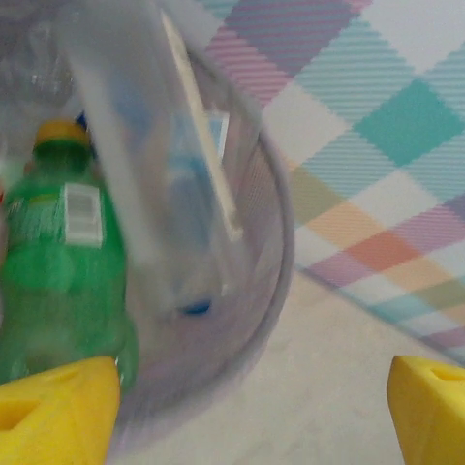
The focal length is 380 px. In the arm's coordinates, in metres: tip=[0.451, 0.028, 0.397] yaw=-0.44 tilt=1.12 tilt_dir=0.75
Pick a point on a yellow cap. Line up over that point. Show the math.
Yellow cap: pixel (61, 131)
Going straight down, the gripper lands at: (13, 437)
Gap right in the image ~ -0.051 m, ignoring height (the point only appears right of the landing spot because of the viewpoint)
Gap up in the image ~ 0.148 m
Image right, in the arm's axes = (cos(yaw), sin(yaw)) = (cos(-0.44), sin(-0.44)) = (0.905, -0.426)
Image up, in the arm's axes = (-sin(yaw), cos(yaw)) = (0.426, 0.905)
Move = gap right * image right + gap up * image up = -0.051 * (0.905, -0.426) + 0.148 * (0.426, 0.905) = (0.017, 0.156) m
Goal = tip + move = (0.451, 0.028) + (0.017, 0.156) = (0.468, 0.184) m
Length of the move = sqrt(0.017**2 + 0.156**2) = 0.157 m
Lined up before moving (within 0.02 m)? 0.157 >= 0.02, so no
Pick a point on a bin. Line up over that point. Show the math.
Bin: pixel (270, 252)
Going straight down, the gripper lands at: (13, 437)
Gap right in the image ~ 0.083 m
Gap up in the image ~ 0.099 m
Image right, in the arm's axes = (cos(yaw), sin(yaw)) = (cos(-0.44), sin(-0.44)) = (0.905, -0.426)
Image up, in the arm's axes = (-sin(yaw), cos(yaw)) = (0.426, 0.905)
Move = gap right * image right + gap up * image up = 0.083 * (0.905, -0.426) + 0.099 * (0.426, 0.905) = (0.117, 0.054) m
Goal = tip + move = (0.451, 0.028) + (0.117, 0.054) = (0.568, 0.082) m
Length of the move = sqrt(0.117**2 + 0.054**2) = 0.129 m
Lined up before moving (within 0.02 m)? 0.129 >= 0.02, so no
